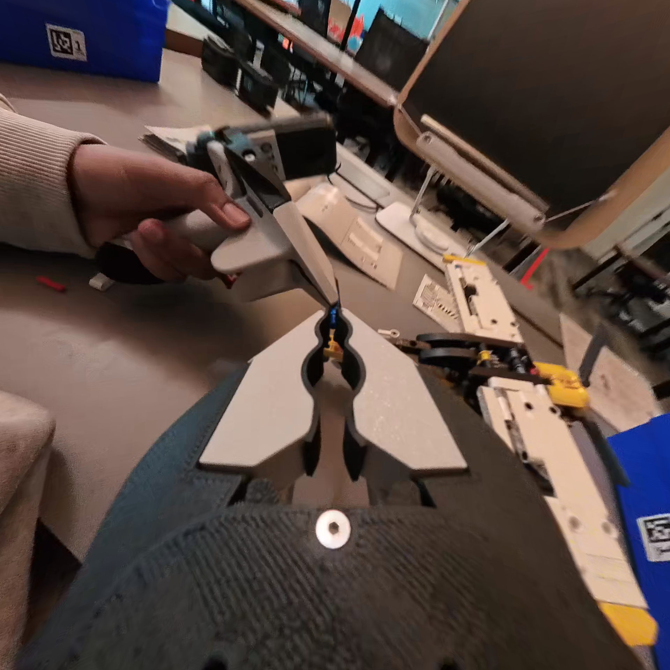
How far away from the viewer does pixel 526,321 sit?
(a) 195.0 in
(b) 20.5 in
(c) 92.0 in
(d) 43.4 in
b
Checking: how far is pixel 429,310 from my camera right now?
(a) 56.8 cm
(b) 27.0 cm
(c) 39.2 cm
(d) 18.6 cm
c
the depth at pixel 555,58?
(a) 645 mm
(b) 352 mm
b
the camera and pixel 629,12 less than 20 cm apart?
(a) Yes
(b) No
b
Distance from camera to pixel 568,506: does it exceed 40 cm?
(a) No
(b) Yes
a
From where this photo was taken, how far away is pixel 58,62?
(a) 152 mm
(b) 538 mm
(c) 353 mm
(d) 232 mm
c
